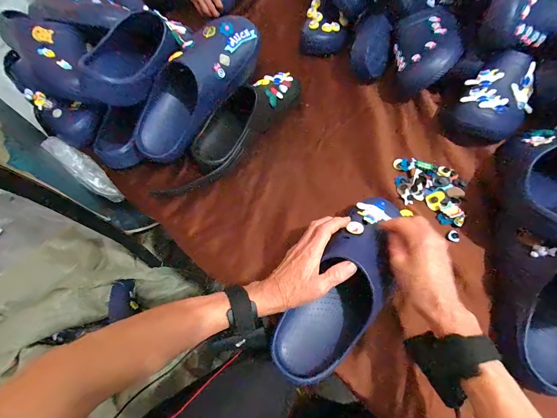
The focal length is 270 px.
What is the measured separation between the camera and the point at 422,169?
507mm

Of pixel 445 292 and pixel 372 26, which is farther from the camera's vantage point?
pixel 372 26

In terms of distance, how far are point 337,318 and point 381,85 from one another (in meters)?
0.510

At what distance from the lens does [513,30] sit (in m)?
0.467

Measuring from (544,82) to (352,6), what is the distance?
413 millimetres

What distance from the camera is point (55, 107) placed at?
1.724ft

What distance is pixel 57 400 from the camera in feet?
0.754

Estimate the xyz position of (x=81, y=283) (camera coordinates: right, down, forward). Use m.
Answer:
(-0.639, 0.243, 0.878)

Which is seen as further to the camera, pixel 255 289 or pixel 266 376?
pixel 266 376

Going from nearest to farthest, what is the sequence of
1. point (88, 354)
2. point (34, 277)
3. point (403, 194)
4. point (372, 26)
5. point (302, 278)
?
point (88, 354)
point (302, 278)
point (403, 194)
point (372, 26)
point (34, 277)

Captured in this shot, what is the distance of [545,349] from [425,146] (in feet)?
1.201

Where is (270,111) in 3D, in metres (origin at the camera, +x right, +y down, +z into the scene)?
(-0.015, -0.189, 0.526)

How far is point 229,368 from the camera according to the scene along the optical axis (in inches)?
19.54

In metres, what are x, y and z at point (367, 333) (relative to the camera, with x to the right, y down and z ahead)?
(0.128, 0.178, 0.386)

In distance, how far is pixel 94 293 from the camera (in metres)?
0.862

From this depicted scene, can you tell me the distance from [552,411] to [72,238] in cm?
125.4

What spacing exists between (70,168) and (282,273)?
1.617 ft

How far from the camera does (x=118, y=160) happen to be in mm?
527

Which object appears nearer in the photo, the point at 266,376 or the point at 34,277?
the point at 266,376

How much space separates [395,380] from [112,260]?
36.00 inches

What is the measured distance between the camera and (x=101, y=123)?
0.516 meters

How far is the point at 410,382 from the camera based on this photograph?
0.356 metres

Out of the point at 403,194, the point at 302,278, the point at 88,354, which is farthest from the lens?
the point at 403,194
